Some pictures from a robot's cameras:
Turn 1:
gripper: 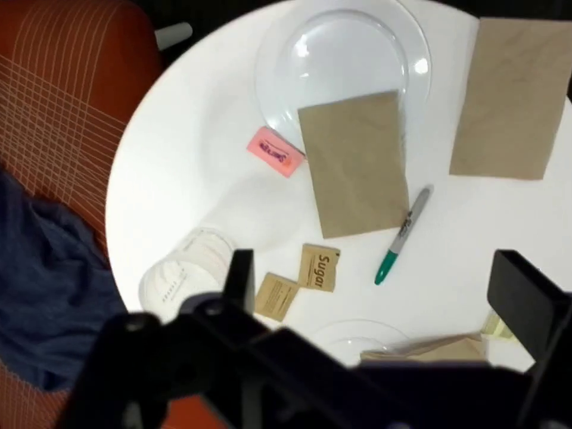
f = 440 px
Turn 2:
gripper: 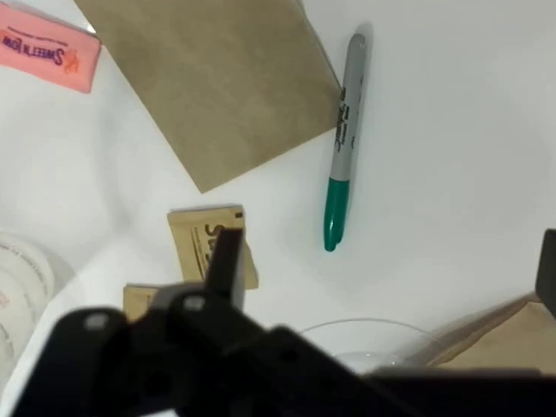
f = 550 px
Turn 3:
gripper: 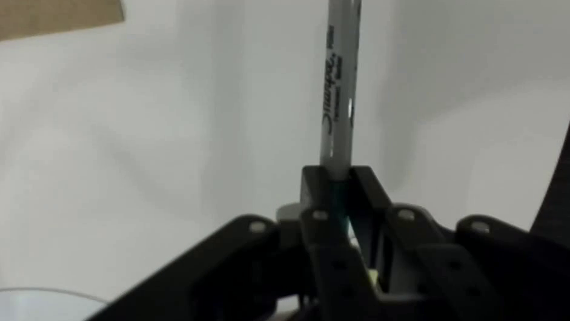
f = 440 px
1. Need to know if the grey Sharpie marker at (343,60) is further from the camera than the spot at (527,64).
No.
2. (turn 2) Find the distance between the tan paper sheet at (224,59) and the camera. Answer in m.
Estimated at 0.310 metres.
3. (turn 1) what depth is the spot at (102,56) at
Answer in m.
Approximately 0.759 metres.
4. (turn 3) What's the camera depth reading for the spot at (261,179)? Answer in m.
It's 0.224 metres away.
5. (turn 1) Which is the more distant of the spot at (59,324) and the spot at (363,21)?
The spot at (59,324) sits farther back.
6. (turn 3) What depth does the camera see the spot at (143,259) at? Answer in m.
I'd estimate 0.230 metres.
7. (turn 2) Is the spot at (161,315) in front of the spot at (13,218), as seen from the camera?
Yes.
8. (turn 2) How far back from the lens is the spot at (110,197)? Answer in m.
0.347 metres.
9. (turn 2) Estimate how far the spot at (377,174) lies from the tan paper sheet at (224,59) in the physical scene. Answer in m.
Looks like 0.117 metres.
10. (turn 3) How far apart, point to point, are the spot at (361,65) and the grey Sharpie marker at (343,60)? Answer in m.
They're about 0.057 metres apart.
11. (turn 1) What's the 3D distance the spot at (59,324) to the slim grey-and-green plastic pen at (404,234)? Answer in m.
It comes to 0.721 metres.
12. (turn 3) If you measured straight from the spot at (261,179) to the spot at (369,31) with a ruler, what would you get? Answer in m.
It's about 0.087 metres.
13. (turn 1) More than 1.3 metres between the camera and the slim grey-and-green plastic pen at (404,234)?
No.
